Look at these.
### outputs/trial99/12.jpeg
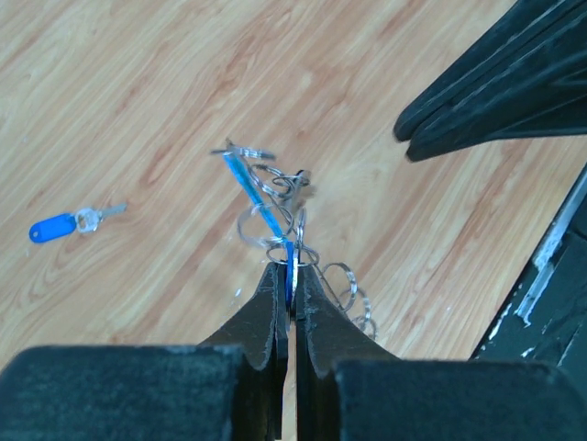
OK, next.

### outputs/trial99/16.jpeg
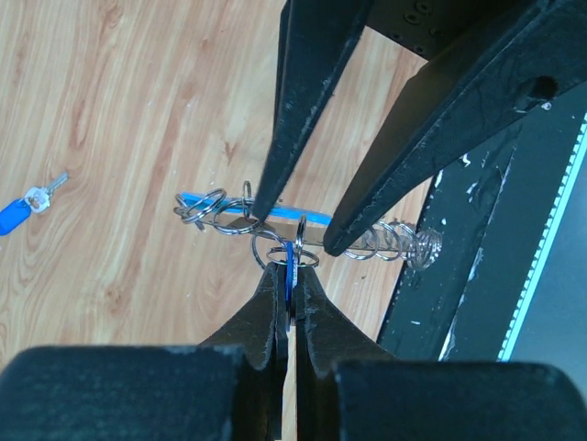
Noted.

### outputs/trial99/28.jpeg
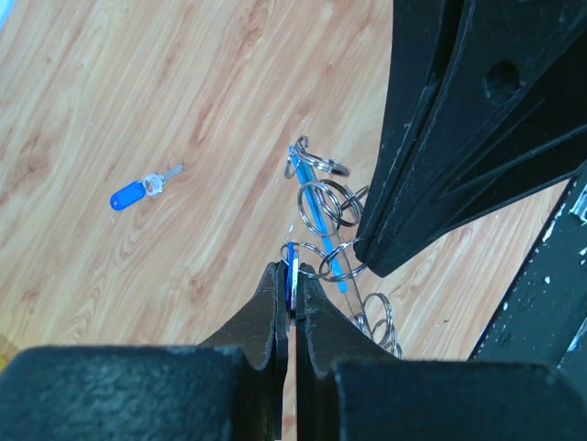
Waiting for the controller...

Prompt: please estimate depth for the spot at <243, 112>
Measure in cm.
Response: 44.7

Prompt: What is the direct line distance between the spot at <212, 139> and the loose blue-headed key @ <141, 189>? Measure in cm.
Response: 10.2

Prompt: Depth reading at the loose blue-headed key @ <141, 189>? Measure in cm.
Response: 46.3

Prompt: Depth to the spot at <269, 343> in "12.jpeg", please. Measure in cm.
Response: 7.5

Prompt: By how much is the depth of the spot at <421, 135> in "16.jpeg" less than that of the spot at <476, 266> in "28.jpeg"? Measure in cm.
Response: 27.3

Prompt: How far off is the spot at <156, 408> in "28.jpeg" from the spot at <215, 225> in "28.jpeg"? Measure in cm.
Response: 41.9

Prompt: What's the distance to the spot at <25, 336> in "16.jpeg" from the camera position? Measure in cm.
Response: 42.2

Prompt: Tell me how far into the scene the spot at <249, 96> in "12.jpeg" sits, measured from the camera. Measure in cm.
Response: 43.6

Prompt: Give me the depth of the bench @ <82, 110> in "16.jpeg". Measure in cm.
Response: 41.0

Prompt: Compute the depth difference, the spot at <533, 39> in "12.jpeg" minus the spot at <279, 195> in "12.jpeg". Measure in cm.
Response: -30.9

